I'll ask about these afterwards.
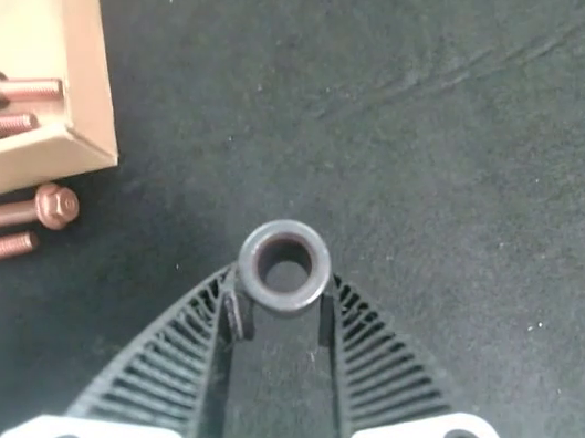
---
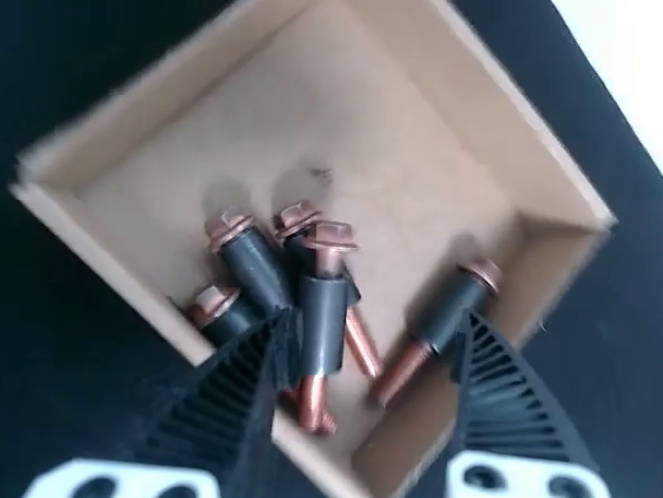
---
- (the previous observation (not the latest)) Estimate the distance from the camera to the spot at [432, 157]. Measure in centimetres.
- 21.4 cm
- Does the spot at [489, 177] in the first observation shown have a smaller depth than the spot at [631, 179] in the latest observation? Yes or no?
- yes
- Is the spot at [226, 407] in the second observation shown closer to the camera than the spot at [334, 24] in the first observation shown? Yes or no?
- yes
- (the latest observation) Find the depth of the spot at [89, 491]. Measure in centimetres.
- 7.3 cm
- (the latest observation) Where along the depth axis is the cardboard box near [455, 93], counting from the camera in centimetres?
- 21.4 cm
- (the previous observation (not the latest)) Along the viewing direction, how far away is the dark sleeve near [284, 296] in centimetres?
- 11.2 cm
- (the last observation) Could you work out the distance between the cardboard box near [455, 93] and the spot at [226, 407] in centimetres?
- 17.0 cm
